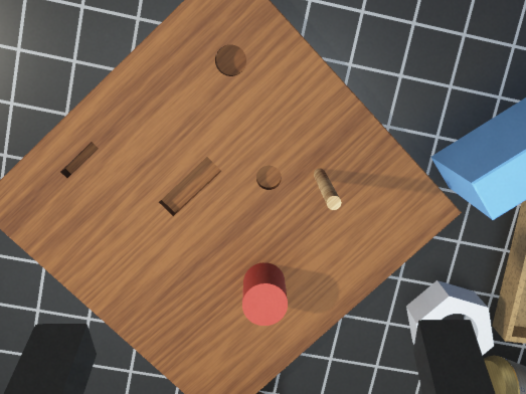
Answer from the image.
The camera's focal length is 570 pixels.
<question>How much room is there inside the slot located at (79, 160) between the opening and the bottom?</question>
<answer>8 mm</answer>
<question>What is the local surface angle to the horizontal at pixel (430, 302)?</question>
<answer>90°</answer>
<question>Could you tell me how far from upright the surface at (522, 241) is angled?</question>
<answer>0°</answer>
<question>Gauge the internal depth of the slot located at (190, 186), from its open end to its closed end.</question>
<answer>6 mm</answer>
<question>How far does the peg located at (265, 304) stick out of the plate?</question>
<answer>26 mm</answer>
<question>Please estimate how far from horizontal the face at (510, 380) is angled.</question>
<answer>73°</answer>
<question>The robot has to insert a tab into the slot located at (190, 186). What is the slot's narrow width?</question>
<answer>10 mm</answer>
